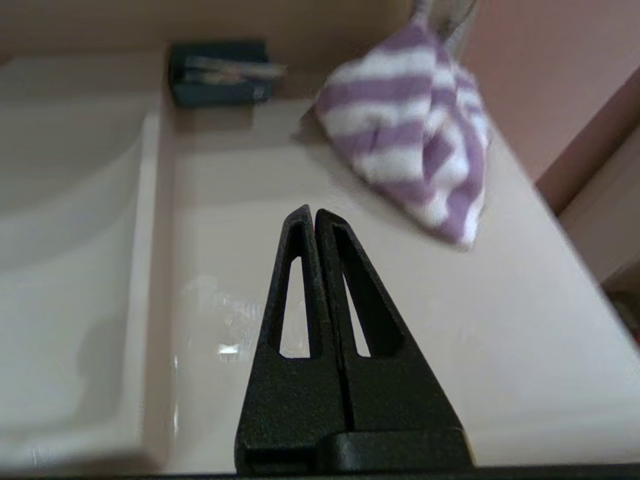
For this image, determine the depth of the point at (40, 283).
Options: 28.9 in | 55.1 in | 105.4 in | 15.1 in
15.1 in
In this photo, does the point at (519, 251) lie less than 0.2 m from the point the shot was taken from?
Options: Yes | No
No
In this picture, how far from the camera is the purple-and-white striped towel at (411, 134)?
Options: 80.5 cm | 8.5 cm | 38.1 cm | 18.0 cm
38.1 cm
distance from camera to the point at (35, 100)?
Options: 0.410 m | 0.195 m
0.410 m
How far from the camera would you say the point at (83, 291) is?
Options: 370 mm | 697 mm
370 mm
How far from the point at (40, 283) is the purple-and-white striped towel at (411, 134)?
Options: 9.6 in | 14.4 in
14.4 in
